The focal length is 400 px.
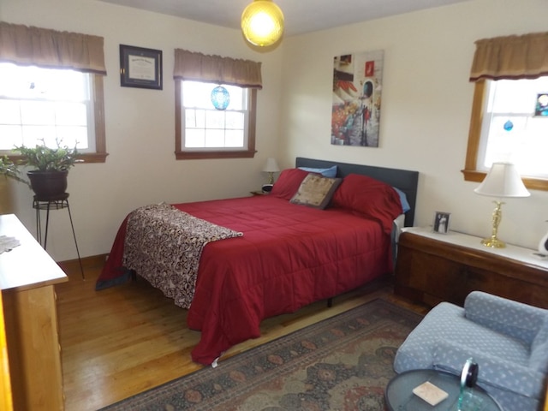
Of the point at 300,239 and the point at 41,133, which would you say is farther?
the point at 41,133

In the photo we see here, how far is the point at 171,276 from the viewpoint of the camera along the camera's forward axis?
9.34 feet

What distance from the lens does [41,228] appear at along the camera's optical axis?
3.69 metres

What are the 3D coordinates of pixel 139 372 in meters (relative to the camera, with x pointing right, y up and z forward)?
(-0.78, -0.98, 2.33)

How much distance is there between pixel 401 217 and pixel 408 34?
1704 mm

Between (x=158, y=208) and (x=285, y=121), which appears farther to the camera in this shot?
(x=285, y=121)

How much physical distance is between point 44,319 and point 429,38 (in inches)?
142

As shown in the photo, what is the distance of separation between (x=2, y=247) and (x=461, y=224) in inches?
130

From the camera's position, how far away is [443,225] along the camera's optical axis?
3355 mm

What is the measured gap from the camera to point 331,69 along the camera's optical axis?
443 cm

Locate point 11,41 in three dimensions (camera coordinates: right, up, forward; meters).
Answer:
(-2.11, 1.32, 3.21)

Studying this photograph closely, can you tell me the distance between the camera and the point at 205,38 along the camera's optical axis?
436 cm

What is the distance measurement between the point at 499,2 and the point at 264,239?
2.58 metres

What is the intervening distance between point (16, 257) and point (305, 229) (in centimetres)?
200

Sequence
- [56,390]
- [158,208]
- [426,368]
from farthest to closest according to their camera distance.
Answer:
[158,208] → [426,368] → [56,390]

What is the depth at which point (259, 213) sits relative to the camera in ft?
11.8

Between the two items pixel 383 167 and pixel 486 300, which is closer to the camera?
pixel 486 300

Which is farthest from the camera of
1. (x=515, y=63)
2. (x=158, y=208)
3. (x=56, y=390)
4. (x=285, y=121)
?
(x=285, y=121)

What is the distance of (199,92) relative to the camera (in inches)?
176

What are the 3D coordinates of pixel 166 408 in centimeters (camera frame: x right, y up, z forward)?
(-55, -104, 204)

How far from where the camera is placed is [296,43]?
4.82m

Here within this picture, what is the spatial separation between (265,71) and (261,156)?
104 centimetres

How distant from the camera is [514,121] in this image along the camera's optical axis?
10.3 ft
